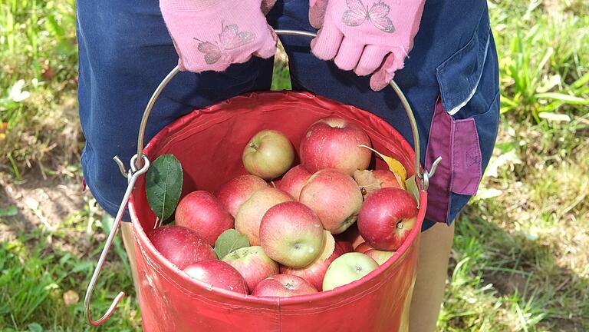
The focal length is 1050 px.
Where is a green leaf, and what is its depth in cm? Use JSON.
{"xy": [164, 185], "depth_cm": 105.4}
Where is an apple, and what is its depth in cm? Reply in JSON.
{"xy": [335, 146], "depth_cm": 109.8}
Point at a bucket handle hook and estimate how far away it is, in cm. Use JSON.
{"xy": [110, 240], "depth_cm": 95.5}
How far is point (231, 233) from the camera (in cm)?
107.6
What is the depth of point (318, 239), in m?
1.03
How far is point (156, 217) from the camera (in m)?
1.10
